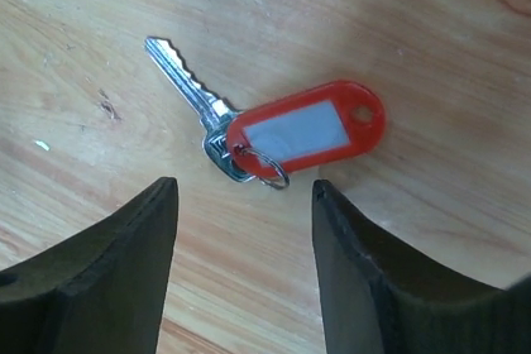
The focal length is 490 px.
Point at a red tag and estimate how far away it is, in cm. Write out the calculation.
Position in the image: (331, 123)
Edges: (295, 93), (316, 165)
Apparent size = sqrt((316 - 295)**2 + (165 - 93)**2) = 75 px
True size ~ 2.2 cm
Distance from the camera = focal length * true size / apparent size = 490 * 2.2 / 75 = 14.4 cm
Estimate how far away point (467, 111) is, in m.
0.121
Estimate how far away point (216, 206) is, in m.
0.172
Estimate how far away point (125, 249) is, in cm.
9.3
